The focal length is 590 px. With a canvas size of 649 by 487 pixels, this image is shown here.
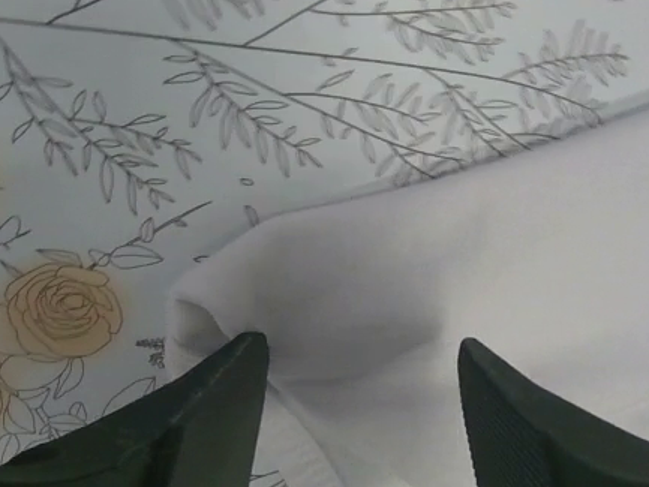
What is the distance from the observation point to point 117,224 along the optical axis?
143 millimetres

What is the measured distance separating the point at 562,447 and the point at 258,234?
9.1 centimetres

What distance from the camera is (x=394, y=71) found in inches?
5.51

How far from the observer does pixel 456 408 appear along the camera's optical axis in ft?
0.553

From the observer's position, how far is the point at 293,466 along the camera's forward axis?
0.170 metres

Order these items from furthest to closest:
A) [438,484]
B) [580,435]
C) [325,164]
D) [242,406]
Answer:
[438,484] > [325,164] > [242,406] > [580,435]

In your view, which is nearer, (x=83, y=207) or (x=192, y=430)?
(x=192, y=430)

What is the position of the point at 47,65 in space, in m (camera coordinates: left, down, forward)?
(0.059, -0.038, 0.130)

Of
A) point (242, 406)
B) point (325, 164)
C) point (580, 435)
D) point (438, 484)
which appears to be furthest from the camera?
point (438, 484)

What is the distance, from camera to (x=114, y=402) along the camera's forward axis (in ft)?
0.519

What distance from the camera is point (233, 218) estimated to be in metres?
0.146

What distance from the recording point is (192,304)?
0.150 metres

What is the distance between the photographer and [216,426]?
0.105 metres

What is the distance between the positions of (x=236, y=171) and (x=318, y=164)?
0.020m

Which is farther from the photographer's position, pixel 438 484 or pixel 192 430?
pixel 438 484

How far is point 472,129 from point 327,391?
80 mm

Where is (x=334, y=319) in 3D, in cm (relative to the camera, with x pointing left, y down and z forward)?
(-0.3, 2.0, 15.4)

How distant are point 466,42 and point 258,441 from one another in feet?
0.393

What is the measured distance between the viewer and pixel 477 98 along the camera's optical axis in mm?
145

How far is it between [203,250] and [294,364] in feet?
0.128

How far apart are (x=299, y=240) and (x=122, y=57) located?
56 millimetres

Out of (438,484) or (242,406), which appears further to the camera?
(438,484)

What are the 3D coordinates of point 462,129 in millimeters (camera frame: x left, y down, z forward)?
(-35, -28, 147)
